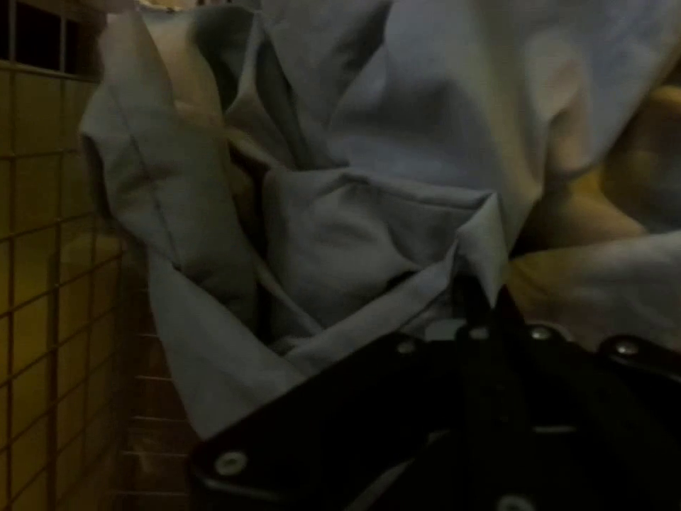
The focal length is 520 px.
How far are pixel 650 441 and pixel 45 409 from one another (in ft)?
0.890

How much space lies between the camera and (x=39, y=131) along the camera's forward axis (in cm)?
22.0

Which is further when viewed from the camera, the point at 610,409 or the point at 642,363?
the point at 642,363

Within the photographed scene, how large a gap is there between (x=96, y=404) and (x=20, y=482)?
0.066 metres

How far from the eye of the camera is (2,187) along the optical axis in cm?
20.6

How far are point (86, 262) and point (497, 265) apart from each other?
216 mm

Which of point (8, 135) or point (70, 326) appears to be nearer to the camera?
point (8, 135)

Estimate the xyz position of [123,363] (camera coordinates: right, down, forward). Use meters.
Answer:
(-0.139, 0.070, 0.347)

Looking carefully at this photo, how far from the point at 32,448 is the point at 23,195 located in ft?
0.415

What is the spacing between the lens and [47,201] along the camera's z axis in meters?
0.234

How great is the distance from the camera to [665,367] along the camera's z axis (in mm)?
107

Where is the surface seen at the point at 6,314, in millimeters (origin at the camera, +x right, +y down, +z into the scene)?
(-134, 24, 220)

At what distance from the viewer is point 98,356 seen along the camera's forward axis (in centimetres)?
31.0

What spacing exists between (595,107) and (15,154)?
20.9cm

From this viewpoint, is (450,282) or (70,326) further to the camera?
(70,326)

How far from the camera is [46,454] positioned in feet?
0.898

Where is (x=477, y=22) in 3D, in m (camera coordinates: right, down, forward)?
(0.040, -0.067, 0.148)

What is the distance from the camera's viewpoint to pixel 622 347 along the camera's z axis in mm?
115

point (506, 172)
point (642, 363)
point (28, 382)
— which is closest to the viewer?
point (642, 363)

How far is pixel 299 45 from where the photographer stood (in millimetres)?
183

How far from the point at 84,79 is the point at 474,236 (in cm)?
19.5

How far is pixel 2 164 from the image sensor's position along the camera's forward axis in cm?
20.3

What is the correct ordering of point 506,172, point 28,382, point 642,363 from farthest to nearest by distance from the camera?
point 28,382 → point 506,172 → point 642,363
